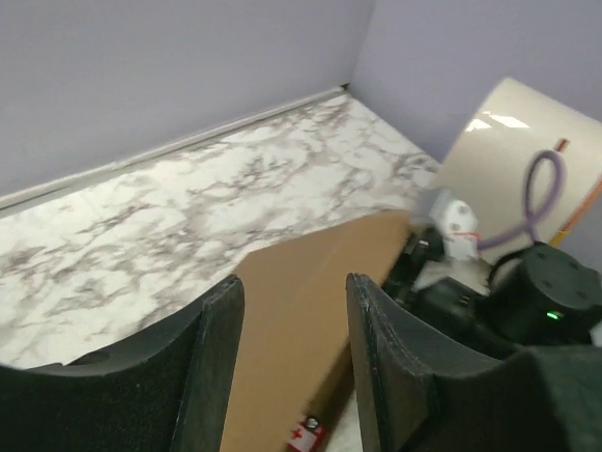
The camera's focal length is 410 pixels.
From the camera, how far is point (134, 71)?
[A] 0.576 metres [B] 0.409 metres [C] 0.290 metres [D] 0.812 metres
[A] 0.576 metres
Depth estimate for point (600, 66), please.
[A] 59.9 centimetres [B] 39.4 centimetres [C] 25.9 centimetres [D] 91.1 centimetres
[A] 59.9 centimetres
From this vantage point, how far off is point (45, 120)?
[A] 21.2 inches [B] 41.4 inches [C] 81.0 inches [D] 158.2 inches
[A] 21.2 inches
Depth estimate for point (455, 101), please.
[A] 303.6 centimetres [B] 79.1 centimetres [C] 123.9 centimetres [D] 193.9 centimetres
[B] 79.1 centimetres
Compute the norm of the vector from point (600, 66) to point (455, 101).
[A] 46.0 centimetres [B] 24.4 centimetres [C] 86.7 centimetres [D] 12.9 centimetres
[B] 24.4 centimetres
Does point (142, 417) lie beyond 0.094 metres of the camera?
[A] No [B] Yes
[A] No
